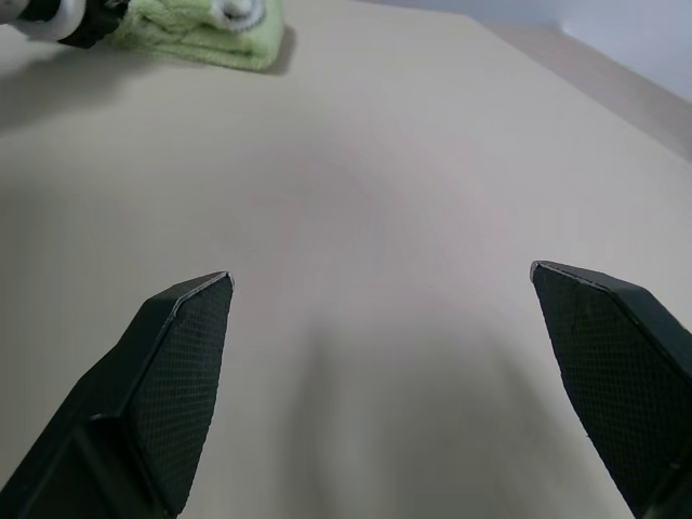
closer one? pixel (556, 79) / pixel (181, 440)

pixel (181, 440)

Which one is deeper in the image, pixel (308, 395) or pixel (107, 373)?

pixel (308, 395)

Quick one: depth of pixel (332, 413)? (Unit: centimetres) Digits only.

15

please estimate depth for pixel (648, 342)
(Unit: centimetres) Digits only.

6

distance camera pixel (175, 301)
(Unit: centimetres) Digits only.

7

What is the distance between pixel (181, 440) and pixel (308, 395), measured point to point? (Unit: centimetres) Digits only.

8

